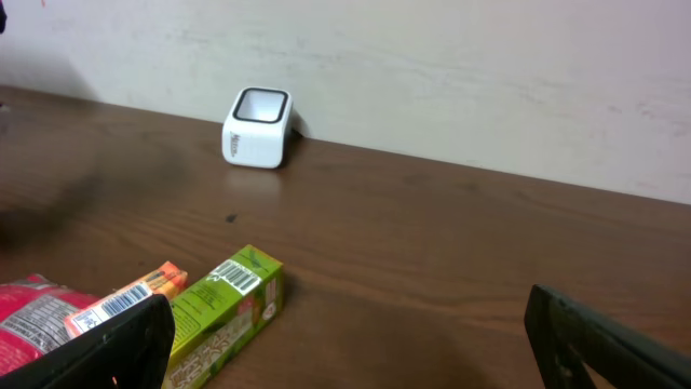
**If this photo were flipped left-to-right, would the white scanner near (257, 120) appear to the right or left of the barcode near (119, 300)?**
left

**Would the barcode near (119, 300) need a longer hook than the white scanner near (257, 120) to pull it in to the camera?**
no

**With col = int(2 * x / width), which index would the green box near (227, 307) get, column 1 or column 0?**
column 0

**If the gripper closed right now aiming at the white scanner near (257, 120), on which side of the white scanner near (257, 120), from the camera's view, would the gripper close, right or left?**
right

